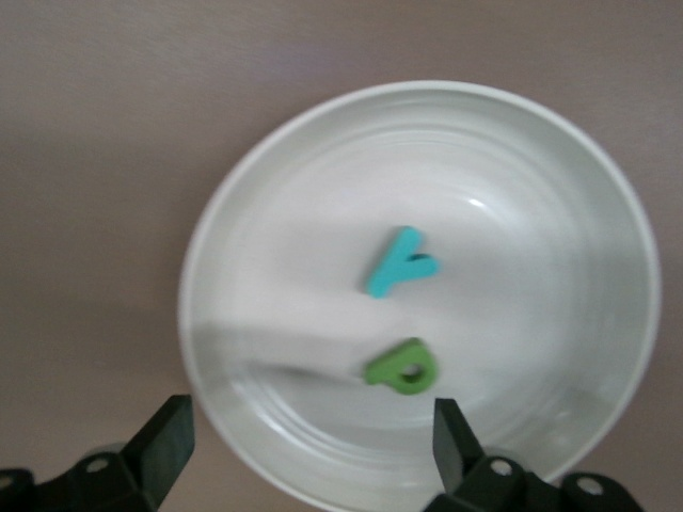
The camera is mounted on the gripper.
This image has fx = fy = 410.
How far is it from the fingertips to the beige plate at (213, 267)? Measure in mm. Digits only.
71

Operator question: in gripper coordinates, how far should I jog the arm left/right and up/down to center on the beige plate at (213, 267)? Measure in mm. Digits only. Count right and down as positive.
-43, -55

